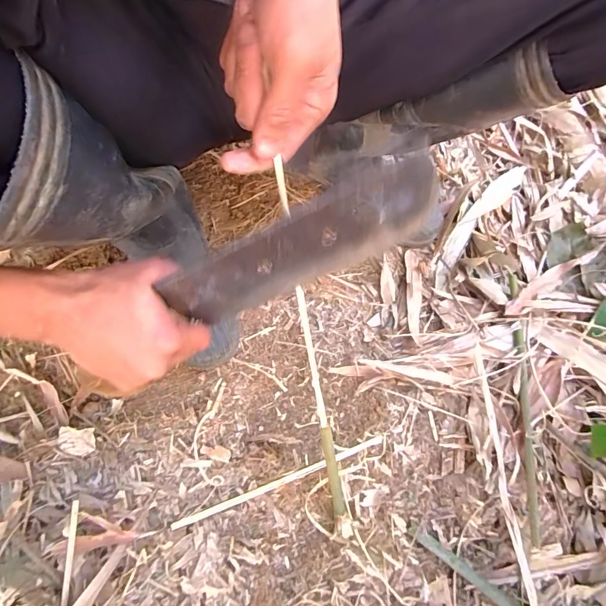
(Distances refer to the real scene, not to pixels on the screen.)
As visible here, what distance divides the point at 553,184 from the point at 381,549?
2.075 feet

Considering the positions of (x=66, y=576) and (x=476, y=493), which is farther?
(x=476, y=493)

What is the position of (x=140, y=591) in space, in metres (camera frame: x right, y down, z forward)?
(-0.161, 0.285, 0.389)

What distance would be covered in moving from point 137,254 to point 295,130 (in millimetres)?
240

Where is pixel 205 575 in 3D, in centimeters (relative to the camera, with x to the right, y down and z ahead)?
(-9.7, 27.2, 39.5)

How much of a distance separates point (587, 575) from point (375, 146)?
0.536m

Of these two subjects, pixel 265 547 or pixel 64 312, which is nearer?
pixel 64 312

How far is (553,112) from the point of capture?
2.395 feet

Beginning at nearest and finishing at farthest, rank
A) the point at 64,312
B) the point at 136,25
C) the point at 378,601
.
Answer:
the point at 136,25, the point at 64,312, the point at 378,601

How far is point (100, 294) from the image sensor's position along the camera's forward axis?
285 mm

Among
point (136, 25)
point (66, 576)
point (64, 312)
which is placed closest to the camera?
point (136, 25)

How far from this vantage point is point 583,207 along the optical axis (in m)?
0.657

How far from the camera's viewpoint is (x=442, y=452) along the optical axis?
1.540 ft

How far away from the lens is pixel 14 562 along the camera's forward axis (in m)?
0.392

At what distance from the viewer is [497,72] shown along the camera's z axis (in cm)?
34.1

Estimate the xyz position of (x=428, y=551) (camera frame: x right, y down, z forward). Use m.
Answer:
(0.140, 0.277, 0.440)

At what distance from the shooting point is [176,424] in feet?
1.500

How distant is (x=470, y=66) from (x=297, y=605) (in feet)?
1.726

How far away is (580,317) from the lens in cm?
54.4

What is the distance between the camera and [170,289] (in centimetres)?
29.3

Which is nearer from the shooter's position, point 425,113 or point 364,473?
point 425,113

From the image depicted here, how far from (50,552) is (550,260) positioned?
2.396ft

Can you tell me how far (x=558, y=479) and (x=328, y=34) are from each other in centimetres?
51.7
